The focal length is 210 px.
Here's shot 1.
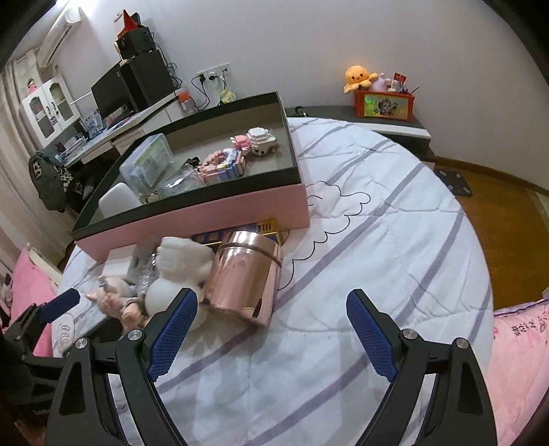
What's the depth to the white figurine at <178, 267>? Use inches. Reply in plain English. From the viewpoint of this photo, the white figurine at <178, 267> is 5.0 in away.
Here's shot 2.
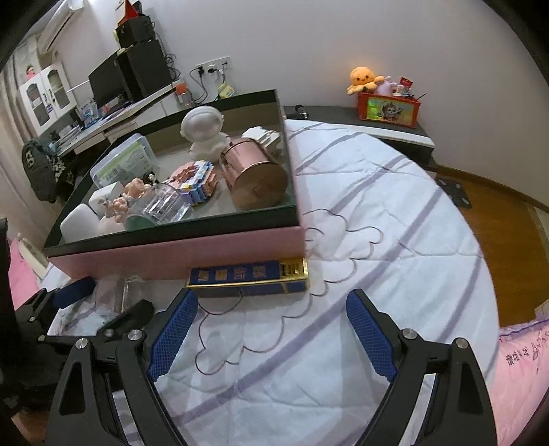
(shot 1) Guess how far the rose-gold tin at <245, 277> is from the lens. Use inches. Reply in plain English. The rose-gold tin at <245, 277> sits 4.6 in from the camera.
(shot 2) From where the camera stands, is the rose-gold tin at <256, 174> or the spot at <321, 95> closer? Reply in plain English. Of the rose-gold tin at <256, 174> and the spot at <321, 95>, the shallower in depth is the rose-gold tin at <256, 174>.
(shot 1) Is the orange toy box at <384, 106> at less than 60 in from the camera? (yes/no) Yes
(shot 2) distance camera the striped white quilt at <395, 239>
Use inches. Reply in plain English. Seen from the camera, the striped white quilt at <395, 239> lies at a depth of 5.4 in.
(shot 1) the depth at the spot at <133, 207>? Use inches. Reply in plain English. Relative to the camera, the spot at <133, 207> sits at a depth of 8.3 in.
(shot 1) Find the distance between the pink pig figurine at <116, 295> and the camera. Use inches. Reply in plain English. The camera's distance to the pink pig figurine at <116, 295> comes out to 5.4 in.
